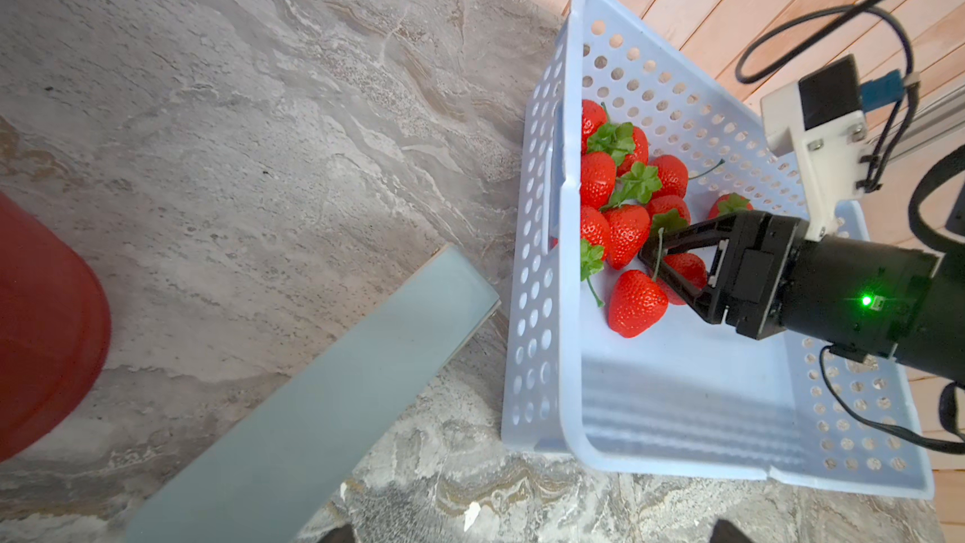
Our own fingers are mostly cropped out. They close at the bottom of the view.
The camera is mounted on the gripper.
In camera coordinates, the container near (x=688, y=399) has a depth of 288 mm.
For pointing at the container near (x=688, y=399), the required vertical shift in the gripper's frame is down.
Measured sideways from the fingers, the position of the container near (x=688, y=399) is 120 mm to the right.
